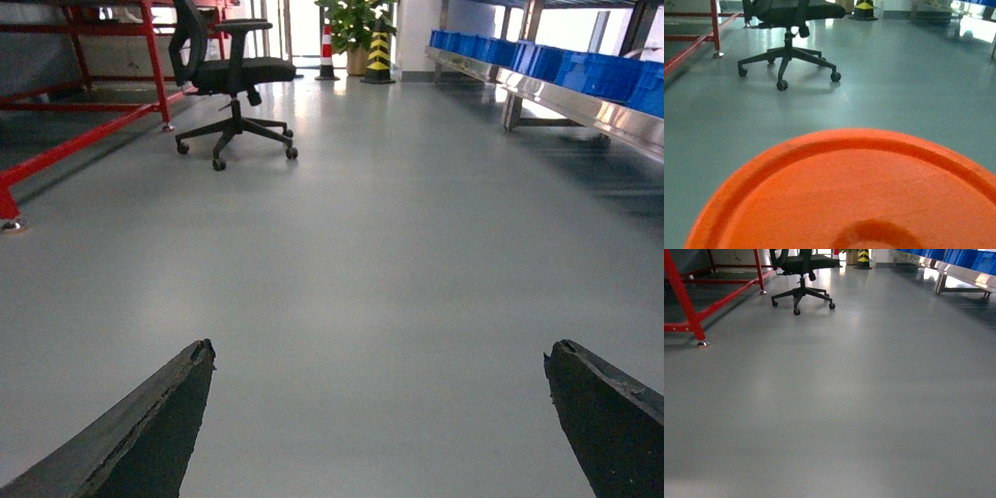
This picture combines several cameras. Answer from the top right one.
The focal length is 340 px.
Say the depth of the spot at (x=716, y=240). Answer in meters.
0.090 m
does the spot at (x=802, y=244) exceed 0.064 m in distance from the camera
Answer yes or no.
yes
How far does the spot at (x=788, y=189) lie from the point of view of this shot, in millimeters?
103 mm
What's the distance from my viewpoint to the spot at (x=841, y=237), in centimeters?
9.1 cm
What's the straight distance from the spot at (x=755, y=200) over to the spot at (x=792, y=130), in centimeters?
141.3 cm
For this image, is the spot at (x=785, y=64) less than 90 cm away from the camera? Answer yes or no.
no
